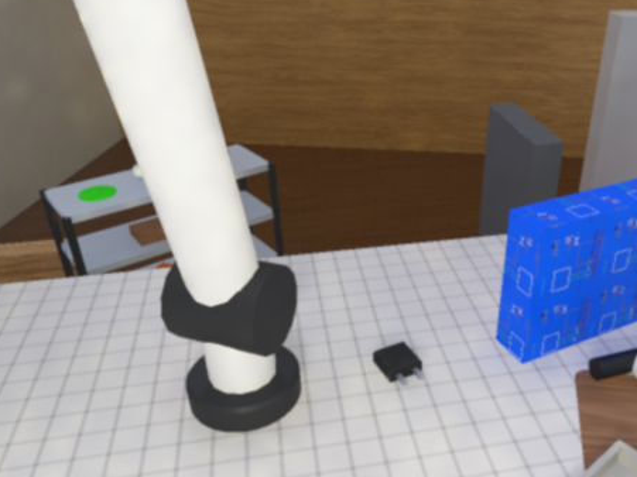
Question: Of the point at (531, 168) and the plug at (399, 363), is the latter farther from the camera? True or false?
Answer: false

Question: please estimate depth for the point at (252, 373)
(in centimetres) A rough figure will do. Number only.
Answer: 66

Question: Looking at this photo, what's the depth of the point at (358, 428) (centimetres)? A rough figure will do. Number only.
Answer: 66

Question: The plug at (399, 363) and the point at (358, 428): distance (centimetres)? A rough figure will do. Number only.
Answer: 10

